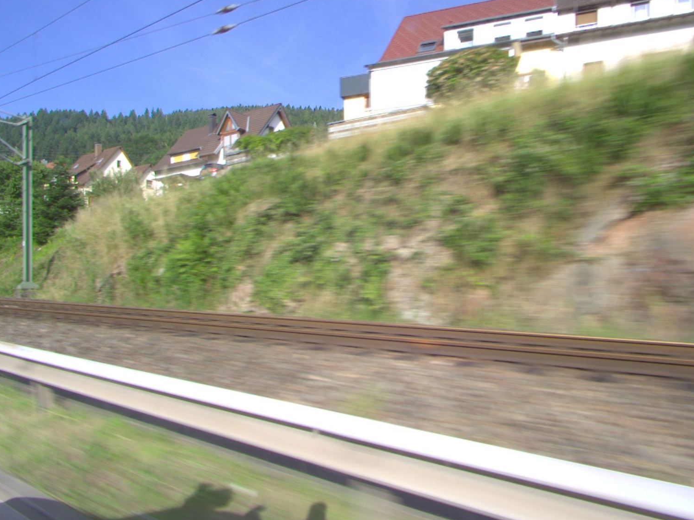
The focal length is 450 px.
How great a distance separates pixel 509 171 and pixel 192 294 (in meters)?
9.98

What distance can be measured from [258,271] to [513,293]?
7.10 metres

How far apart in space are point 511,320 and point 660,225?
115 inches

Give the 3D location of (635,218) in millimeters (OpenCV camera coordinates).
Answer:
(5057, -703, 7602)

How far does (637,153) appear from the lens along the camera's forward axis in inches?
305

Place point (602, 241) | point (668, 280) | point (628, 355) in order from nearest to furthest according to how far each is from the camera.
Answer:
point (628, 355) → point (668, 280) → point (602, 241)

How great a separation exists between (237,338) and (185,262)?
27.2 ft

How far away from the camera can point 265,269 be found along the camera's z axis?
496 inches

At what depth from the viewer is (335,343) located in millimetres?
5805

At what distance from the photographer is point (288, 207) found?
493 inches

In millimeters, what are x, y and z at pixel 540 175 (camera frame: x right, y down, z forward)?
(3912, -1653, 8910)

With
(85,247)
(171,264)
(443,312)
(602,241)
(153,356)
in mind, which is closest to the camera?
(153,356)

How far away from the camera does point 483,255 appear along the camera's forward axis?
28.9 feet

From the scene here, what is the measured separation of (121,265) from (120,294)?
47.3 inches

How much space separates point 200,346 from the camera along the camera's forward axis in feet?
17.9

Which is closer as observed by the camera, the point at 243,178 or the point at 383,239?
the point at 383,239

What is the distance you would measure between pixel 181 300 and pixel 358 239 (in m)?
6.50

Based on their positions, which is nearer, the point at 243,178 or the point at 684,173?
the point at 684,173

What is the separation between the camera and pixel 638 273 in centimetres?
732

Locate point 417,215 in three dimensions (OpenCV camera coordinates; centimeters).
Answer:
(159, -96, 1009)

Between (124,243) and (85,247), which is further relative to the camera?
(85,247)

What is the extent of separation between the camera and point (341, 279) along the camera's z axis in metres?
10.9

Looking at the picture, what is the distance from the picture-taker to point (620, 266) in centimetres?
752
